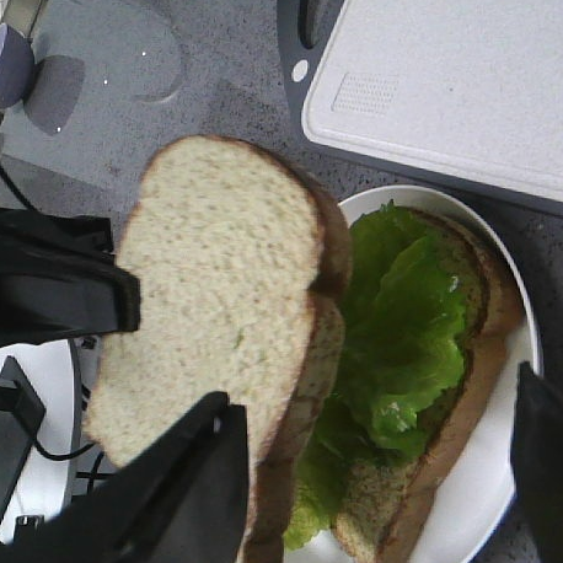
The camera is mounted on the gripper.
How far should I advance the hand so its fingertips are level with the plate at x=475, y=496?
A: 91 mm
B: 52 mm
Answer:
A
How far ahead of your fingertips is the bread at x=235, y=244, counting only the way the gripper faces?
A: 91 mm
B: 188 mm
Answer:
A
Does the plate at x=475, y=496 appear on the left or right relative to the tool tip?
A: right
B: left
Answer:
A
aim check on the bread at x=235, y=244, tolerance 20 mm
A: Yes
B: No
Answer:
B
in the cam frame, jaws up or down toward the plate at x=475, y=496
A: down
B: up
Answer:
A
